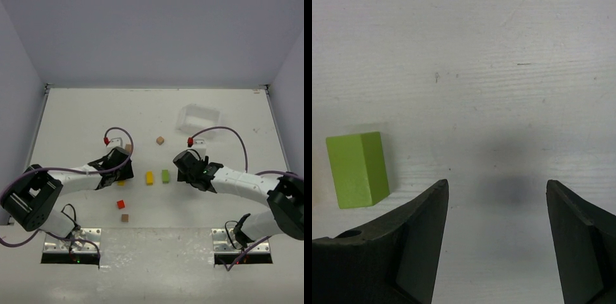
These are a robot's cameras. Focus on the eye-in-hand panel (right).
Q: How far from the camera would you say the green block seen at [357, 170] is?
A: 17 cm
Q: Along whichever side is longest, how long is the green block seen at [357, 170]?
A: 5 cm
